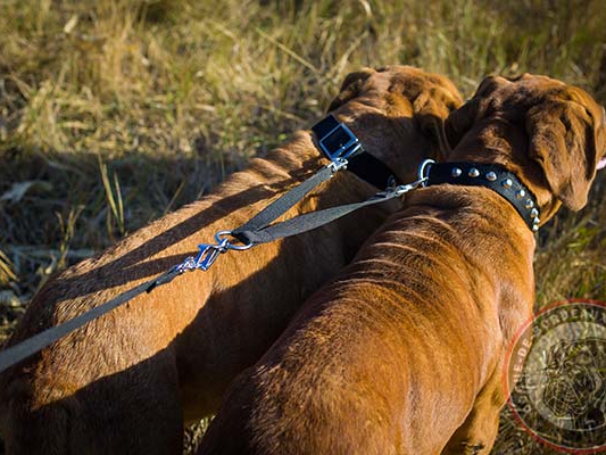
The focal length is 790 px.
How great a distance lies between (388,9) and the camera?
6313 millimetres

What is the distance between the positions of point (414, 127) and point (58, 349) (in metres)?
2.03

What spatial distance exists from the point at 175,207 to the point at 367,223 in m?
1.69

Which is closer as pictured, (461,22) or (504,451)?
(504,451)

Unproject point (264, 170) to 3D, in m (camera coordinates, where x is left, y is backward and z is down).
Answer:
(0.17, -3.53, -0.26)

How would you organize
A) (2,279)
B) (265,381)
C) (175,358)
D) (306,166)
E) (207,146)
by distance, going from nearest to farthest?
1. (265,381)
2. (175,358)
3. (306,166)
4. (2,279)
5. (207,146)

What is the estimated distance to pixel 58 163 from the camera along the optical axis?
5217mm

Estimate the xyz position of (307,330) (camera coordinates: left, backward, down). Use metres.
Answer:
(-0.01, -2.45, 0.32)

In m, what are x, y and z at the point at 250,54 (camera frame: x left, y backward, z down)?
(0.41, -6.15, -1.35)

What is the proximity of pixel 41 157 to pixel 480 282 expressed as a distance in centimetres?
340

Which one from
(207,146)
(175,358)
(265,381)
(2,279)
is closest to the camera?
(265,381)

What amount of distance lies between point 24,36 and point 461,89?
3.35 metres

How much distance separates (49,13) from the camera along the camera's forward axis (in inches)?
249

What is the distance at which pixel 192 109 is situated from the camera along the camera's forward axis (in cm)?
561

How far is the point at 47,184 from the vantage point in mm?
5081

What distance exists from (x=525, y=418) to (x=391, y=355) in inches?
66.0

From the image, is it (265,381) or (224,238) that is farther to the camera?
(224,238)

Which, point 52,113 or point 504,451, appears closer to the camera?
point 504,451

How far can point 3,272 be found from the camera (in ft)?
14.3

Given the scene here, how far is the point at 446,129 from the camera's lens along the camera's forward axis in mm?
3785

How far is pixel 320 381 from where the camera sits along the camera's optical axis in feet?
7.29

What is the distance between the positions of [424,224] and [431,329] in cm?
61

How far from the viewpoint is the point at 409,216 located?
125 inches
